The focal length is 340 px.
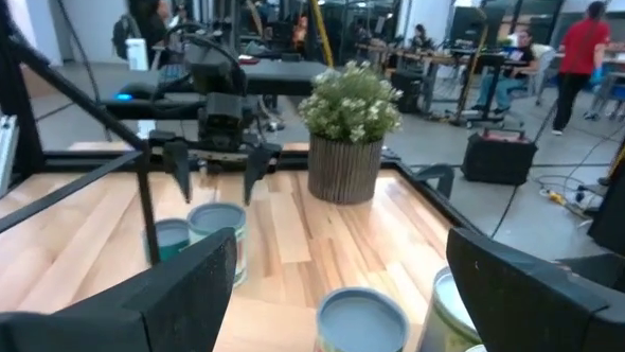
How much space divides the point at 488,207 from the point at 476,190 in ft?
0.924

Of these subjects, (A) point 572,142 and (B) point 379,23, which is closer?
(A) point 572,142

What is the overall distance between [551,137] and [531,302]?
4.797 meters

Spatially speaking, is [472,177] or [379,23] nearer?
[472,177]

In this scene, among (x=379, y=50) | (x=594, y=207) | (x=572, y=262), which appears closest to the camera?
(x=572, y=262)

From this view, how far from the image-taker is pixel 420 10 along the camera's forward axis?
14.647ft

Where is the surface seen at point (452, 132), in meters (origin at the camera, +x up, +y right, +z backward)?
(0.505, 1.613, -3.932)

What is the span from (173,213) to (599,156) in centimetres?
445.3

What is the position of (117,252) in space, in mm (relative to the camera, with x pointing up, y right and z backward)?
(-99, -251, -439)

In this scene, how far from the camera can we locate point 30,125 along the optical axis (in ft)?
1.954

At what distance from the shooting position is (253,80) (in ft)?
3.265

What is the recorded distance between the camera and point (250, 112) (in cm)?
48.0

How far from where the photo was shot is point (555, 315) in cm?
6.6

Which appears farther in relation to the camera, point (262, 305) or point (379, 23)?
point (379, 23)

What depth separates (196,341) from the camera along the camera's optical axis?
0.077 m

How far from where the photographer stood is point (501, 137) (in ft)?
8.970

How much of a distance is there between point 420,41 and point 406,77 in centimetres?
49.0

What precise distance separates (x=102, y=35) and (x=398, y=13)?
3916 millimetres

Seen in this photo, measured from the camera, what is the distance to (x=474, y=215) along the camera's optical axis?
7.573 feet

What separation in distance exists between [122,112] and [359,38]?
4.133 m

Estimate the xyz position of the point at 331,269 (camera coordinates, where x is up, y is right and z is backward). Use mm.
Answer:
(-122, 24, -443)

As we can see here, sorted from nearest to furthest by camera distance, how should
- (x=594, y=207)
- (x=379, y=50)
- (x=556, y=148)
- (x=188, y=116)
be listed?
(x=188, y=116)
(x=594, y=207)
(x=556, y=148)
(x=379, y=50)

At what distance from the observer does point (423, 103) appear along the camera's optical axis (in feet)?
14.438
